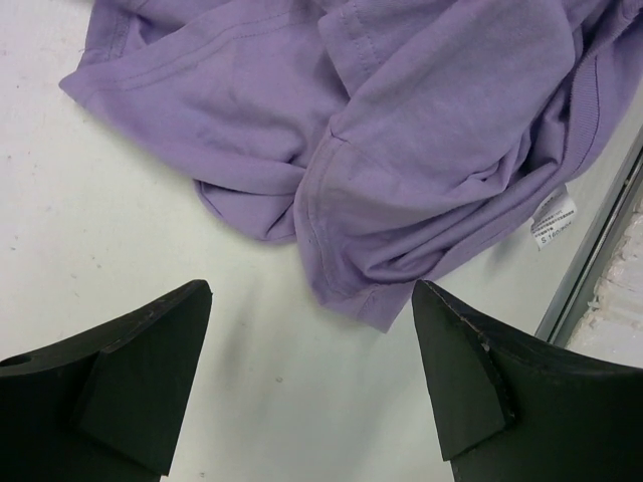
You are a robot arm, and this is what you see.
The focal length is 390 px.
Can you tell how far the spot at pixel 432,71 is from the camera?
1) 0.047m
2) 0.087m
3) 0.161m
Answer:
3)
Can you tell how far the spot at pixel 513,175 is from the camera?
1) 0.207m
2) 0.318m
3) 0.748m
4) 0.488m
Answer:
1)
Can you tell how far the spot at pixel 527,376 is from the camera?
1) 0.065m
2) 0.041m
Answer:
1)
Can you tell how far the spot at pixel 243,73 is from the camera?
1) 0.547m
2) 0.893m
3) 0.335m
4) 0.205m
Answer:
4)
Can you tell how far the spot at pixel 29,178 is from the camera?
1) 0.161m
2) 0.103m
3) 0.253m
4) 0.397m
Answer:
3)
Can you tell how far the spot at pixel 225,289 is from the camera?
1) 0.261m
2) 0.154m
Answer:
1)
